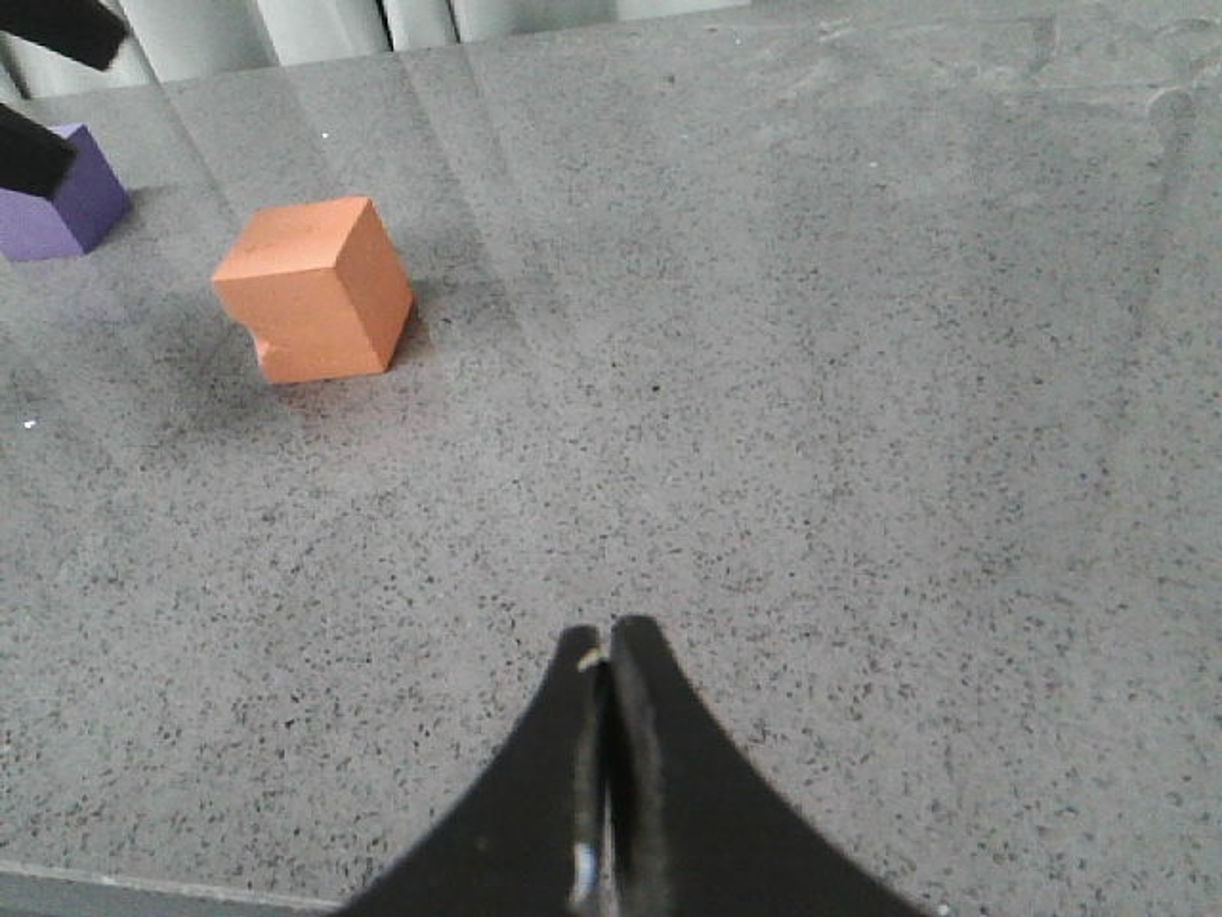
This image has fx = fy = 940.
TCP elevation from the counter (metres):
0.158
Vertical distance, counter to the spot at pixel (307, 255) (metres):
0.060
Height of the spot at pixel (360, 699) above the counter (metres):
0.000
